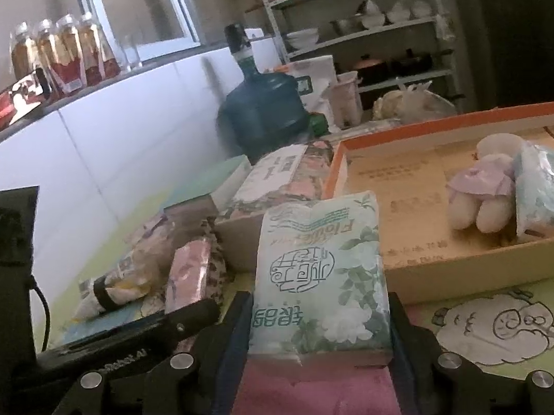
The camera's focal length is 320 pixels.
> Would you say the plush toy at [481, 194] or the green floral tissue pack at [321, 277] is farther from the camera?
the plush toy
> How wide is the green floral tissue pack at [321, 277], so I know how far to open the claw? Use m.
around 0.051 m
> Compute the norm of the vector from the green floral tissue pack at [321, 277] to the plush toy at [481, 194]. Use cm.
around 14.2 cm
